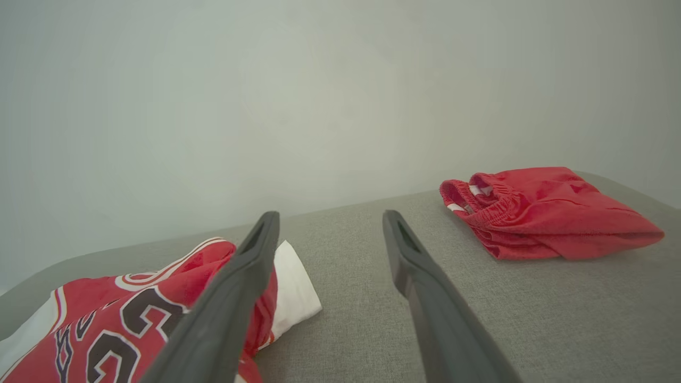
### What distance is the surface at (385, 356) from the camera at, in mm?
about 184 mm

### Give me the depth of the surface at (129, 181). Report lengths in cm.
about 57.2 cm

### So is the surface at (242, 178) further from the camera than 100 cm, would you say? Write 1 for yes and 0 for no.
0

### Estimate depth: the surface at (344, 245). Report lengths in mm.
about 310 mm

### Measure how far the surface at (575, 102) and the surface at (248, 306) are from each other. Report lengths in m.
about 0.645 m

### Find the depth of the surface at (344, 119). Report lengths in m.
about 0.507 m

